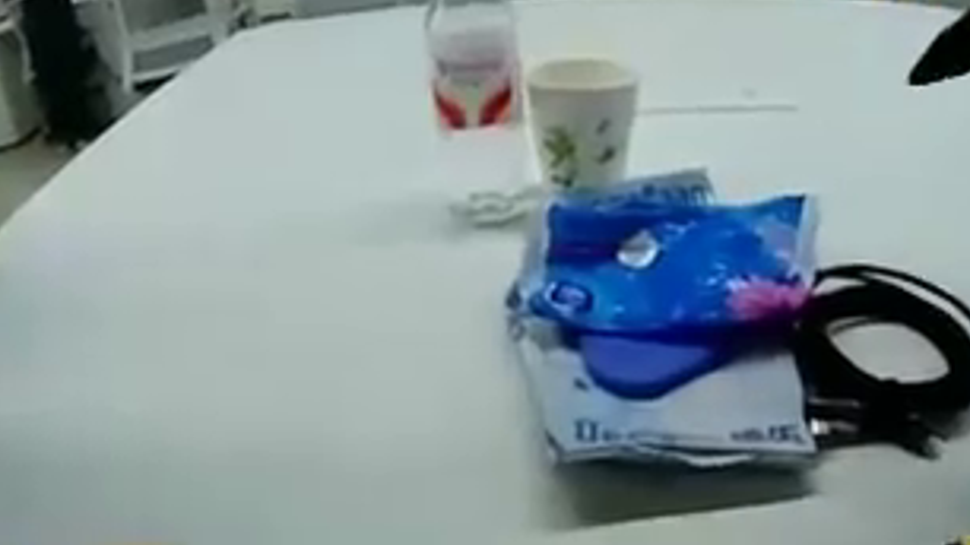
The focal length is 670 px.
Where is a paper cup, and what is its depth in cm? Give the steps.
Location: (581, 96)
Edges: (534, 123), (632, 123)
Size in the image = 632 - 534 = 98 px
Real size ≈ 6.0 cm
Depth = focal length × real size / size in the image = 670 × 6.0 / 98 = 41.0 cm
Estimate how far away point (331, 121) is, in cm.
59.9
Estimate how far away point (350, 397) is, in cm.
28.9
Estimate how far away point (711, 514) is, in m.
0.230
